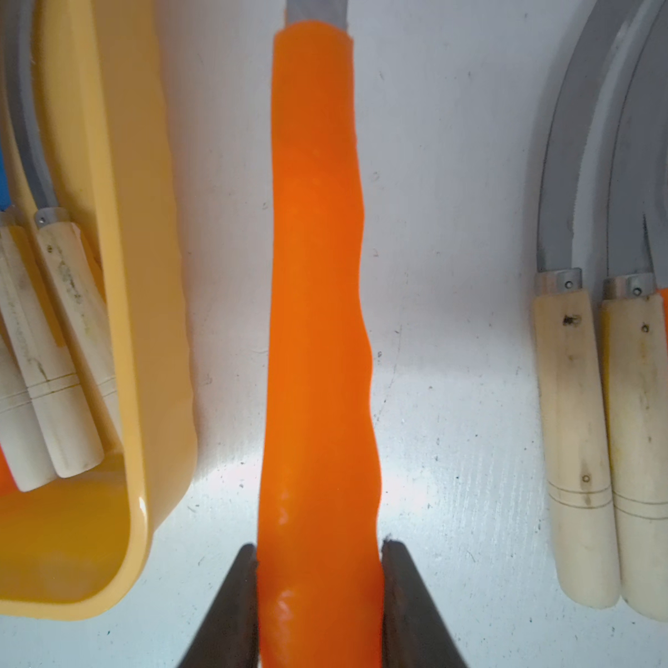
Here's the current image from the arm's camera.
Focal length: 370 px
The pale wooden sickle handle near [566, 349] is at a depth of 0.143 meters.
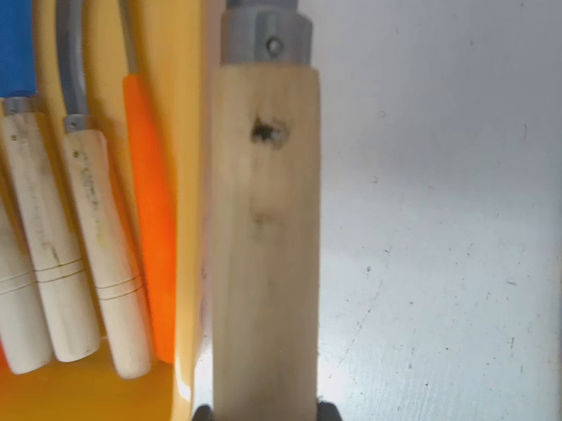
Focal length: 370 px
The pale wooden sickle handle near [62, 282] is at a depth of 0.181 meters.
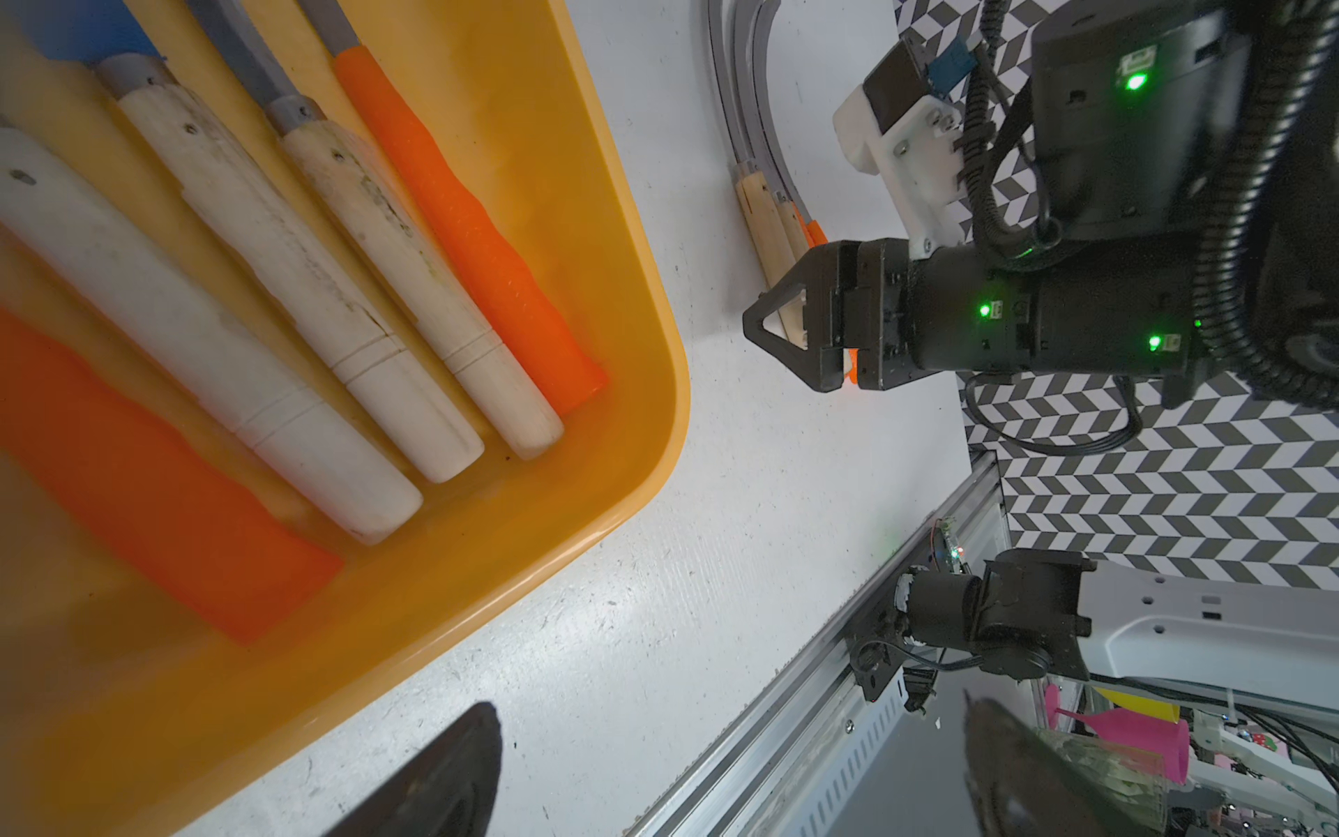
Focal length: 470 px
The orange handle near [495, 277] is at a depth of 0.188 meters.
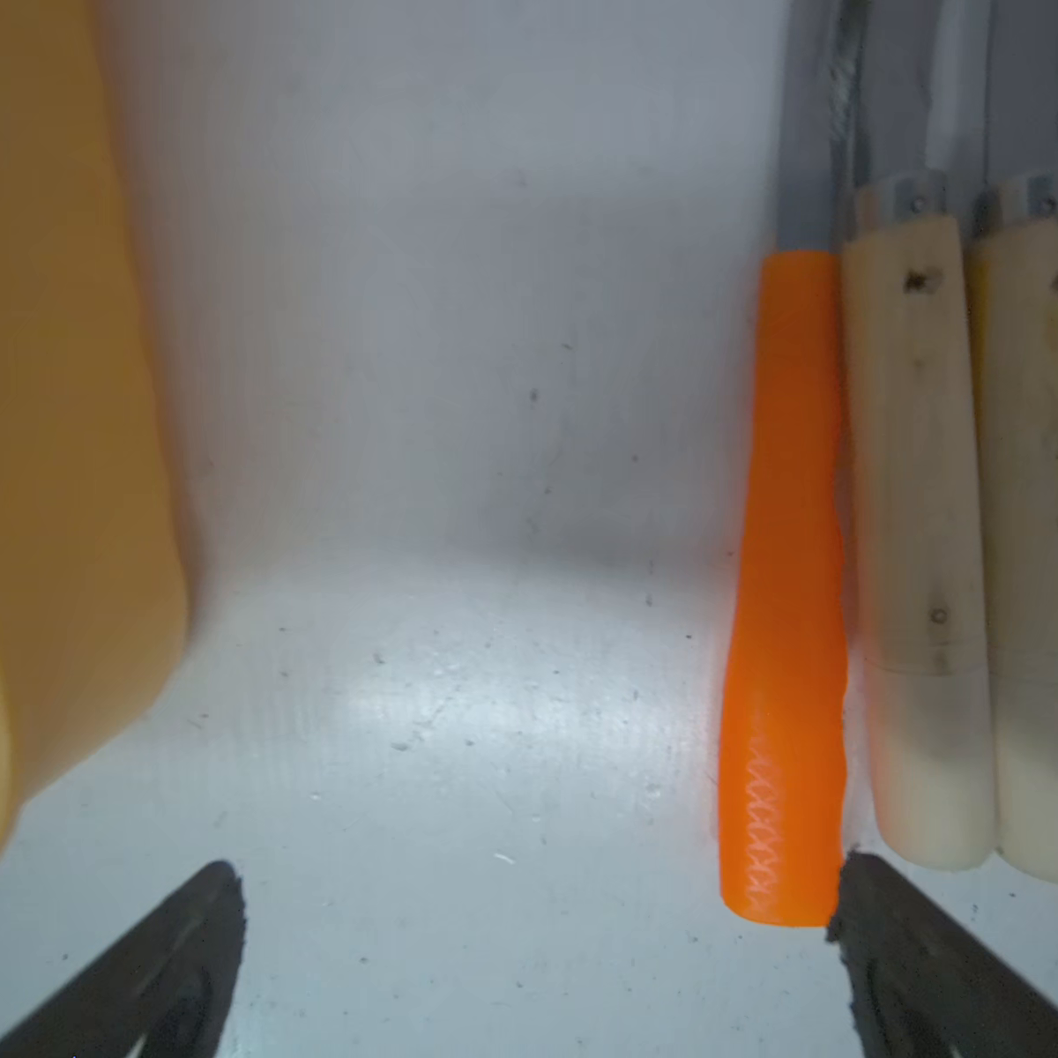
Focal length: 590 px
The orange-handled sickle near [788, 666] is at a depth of 0.130 meters.
